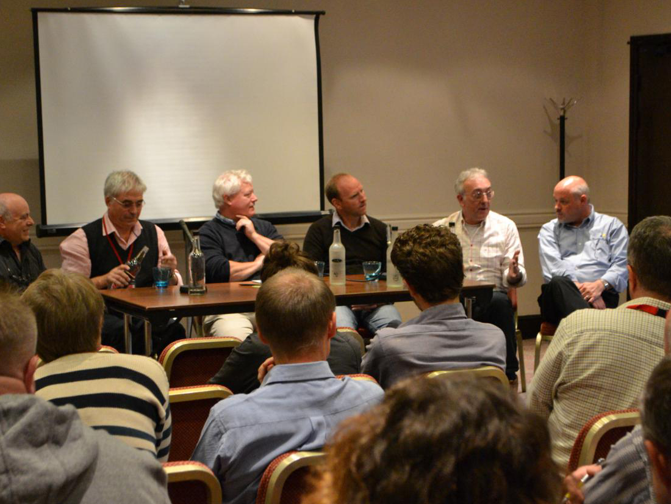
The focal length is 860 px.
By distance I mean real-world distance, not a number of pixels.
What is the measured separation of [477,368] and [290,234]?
3.57 meters

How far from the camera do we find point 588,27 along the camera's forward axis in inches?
271

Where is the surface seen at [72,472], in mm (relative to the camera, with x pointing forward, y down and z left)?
(1146, 296, 353)

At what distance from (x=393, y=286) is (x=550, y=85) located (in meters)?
3.33

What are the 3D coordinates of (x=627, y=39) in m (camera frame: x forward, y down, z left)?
(6.58, -1.60, -2.20)

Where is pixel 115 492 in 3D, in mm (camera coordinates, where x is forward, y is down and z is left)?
(1219, 343, 314)

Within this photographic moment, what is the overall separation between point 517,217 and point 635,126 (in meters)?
1.09

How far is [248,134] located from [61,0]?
56.8 inches

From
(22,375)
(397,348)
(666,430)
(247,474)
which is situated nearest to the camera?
(666,430)

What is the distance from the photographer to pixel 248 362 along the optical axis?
258 cm

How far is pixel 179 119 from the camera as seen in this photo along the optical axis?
18.3 feet

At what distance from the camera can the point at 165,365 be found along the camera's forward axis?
2.91m

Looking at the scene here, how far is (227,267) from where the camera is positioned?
4.65 meters

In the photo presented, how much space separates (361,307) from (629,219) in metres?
2.86

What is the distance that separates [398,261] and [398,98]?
3.67 metres

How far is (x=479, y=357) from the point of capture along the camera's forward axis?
2663 mm

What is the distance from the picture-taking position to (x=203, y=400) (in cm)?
230

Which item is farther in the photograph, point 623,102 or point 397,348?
point 623,102

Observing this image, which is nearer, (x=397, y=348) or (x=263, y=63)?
(x=397, y=348)

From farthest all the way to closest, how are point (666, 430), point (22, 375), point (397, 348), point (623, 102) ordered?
point (623, 102) > point (397, 348) > point (22, 375) > point (666, 430)

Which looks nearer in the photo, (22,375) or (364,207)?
(22,375)

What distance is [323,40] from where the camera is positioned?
19.9ft

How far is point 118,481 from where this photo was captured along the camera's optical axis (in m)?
1.23
